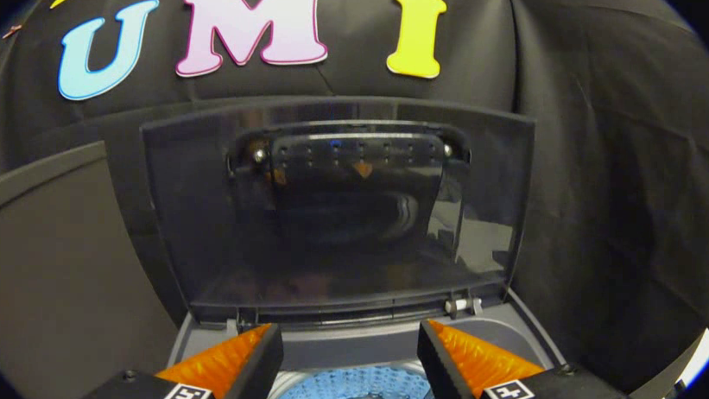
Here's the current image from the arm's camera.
**Question:** Give the depth of the spot at (314, 106) relative to the camera.
**Answer:** Approx. 19.8cm.

**Question:** does the top-loading washing machine at pixel (484, 328) sit further than 14cm away from the lens
**Answer:** Yes.

**Question:** Is the spot at (563, 263) located more distant from the camera compared to the spot at (400, 104)?
**Answer:** Yes.

**Question:** From the camera, how far is the spot at (163, 124)?
**Answer:** Approx. 18.7cm.

**Question:** Depth of the spot at (436, 9) from the viewer?
**Answer:** Approx. 57.2cm.

